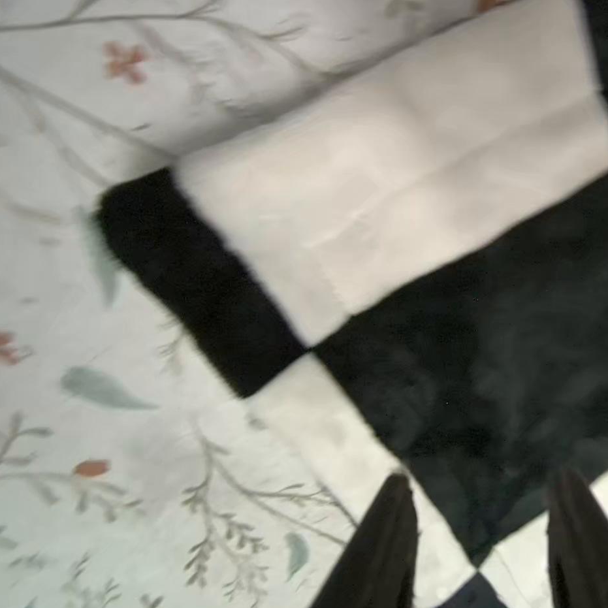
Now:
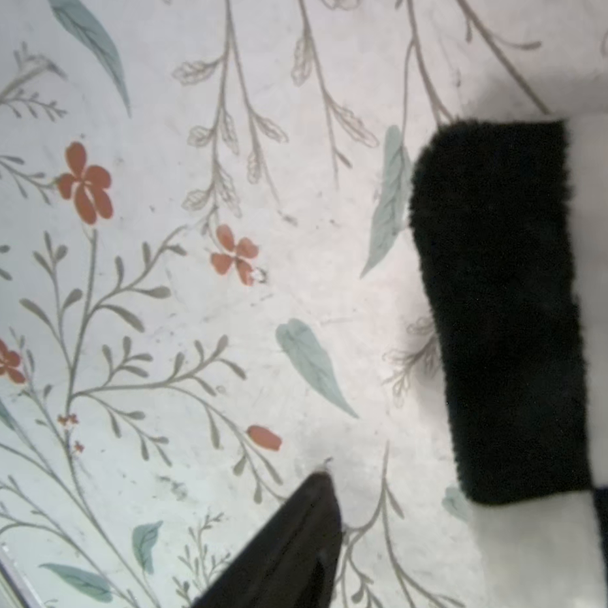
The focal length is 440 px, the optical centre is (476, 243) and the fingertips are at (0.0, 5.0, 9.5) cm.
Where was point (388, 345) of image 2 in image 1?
[153, 345]
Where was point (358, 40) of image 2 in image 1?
[20, 162]
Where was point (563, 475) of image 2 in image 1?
[288, 351]
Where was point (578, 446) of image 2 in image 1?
[287, 331]
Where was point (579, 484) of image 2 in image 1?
[301, 351]
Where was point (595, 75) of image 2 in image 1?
[192, 128]
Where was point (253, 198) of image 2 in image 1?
out of view
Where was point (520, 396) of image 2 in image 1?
[237, 321]
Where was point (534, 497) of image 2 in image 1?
[278, 372]
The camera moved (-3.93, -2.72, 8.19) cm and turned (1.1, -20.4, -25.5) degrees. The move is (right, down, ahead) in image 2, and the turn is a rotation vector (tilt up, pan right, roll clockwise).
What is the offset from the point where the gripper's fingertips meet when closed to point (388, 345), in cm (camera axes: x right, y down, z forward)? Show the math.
Same point in image 1: (153, 345)
Lens distortion: small
With the camera's turn undone = (153, 345) rotated by (-1.1, 20.4, 25.5) degrees = (336, 242)
Parallax in y = 242 - 345 = -103 px
Pixels from centre = 242 - 243 = -1 px
Depth = (focal length * move down - pixels from centre * move ahead) / parallax = (440 * (-2.72) - (-1) * 8.19) / (-103) = (-1196.8 - (-8.19)) / (-103) = -1188.61 / (-103) = 11.5 cm
Right of the camera ≈ -2.3 cm
Down from the camera ≈ 2.5 cm
From the fingertips = (right, down, depth) - fingertips = (-2.3, 2.5, 11.5) - (0.0, 5.0, 9.5) = (-2.3, -2.5, 2.0) cm
If I closed now, would that point be between the fingertips? no
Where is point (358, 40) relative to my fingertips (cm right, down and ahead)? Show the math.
Same point in image 1: (20, 162)
Lens distortion: small, but non-square pixels can throw off triangulation
Estimated depth ≈ 9.5 cm
Right of the camera ≈ -2.5 cm
Down from the camera ≈ -4.1 cm
From the fingertips = (right, down, depth) - fingertips = (-2.5, -4.1, 9.5) - (0.0, 5.0, 9.5) = (-2.5, -9.1, 0.0) cm
If I closed now, would that point be between the fingertips? no
